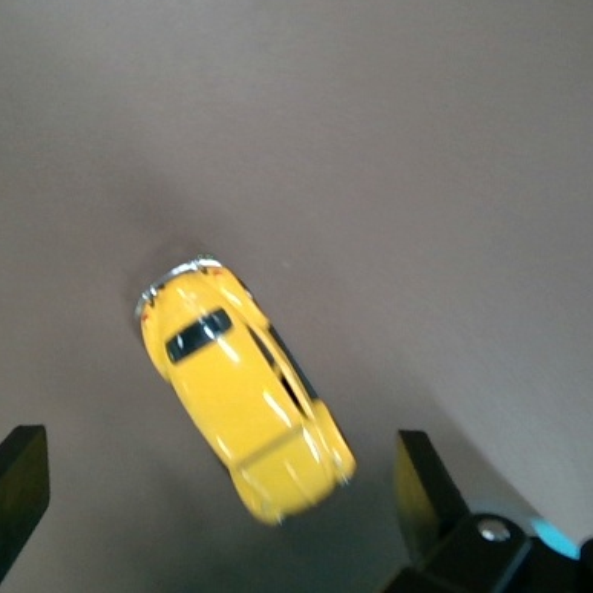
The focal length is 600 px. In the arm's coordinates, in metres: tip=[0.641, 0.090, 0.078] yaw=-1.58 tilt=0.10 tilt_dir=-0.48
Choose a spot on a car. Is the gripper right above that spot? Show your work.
Car: pixel (239, 396)
Where the gripper would land: (228, 386)
Gap right in the image ≈ 0.004 m
Gap up in the image ≈ -0.004 m
Image right, in the arm's axes = (cos(yaw), sin(yaw)) = (cos(-1.58), sin(-1.58)) = (-0.009, -1.000)
Image up, in the arm's axes = (-sin(yaw), cos(yaw)) = (1.000, -0.009)
Move = gap right * image right + gap up * image up = 0.004 * (-0.009, -1.000) + (-0.004) * (1.000, -0.009) = (-0.004, -0.004) m
Goal = tip + move = (0.641, 0.090) + (-0.004, -0.004) = (0.637, 0.086) m
Length of the move = sqrt((-0.004)^2 + (-0.004)^2) = 0.006 m
Lined up (within 0.02 m)? 0.006 < 0.02, so yes
